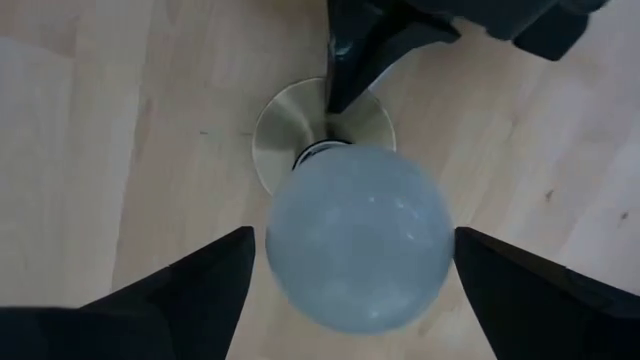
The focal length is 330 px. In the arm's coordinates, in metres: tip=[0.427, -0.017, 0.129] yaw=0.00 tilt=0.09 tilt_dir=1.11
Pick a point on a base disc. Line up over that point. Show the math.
Base disc: pixel (294, 125)
Going straight down, the gripper lands at: (353, 236)
Gap right in the picture ~ -0.025 m
Gap up in the picture ~ 0.024 m
Picture right, in the arm's axes = (cos(yaw), sin(yaw)) = (cos(0.00), sin(0.00)) = (1.000, 0.000)
Picture up, in the arm's axes = (-sin(yaw), cos(yaw)) = (0.000, 1.000)
Move = gap right * picture right + gap up * picture up = -0.025 * (1.000, 0.000) + 0.024 * (0.000, 1.000) = (-0.025, 0.024) m
Target = tip + move = (0.427, -0.017) + (-0.025, 0.024) = (0.402, 0.007) m
Distance to move = sqrt((-0.025)**2 + 0.024**2) = 0.035 m
Lined up already (within 0.02 m)? 0.035 >= 0.02, so no
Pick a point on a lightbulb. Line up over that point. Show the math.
Lightbulb: pixel (361, 231)
Going straight down, the gripper lands at: (353, 236)
Gap right in the picture ~ 0.001 m
Gap up in the picture ~ 0.006 m
Picture right, in the arm's axes = (cos(yaw), sin(yaw)) = (cos(0.00), sin(0.00)) = (1.000, 0.000)
Picture up, in the arm's axes = (-sin(yaw), cos(yaw)) = (0.000, 1.000)
Move = gap right * picture right + gap up * picture up = 0.001 * (1.000, 0.000) + 0.006 * (0.000, 1.000) = (0.001, 0.006) m
Target = tip + move = (0.427, -0.017) + (0.001, 0.006) = (0.428, -0.011) m
Distance to move = sqrt(0.001**2 + 0.006**2) = 0.006 m
Lined up already (within 0.02 m)? 0.006 < 0.02, so yes
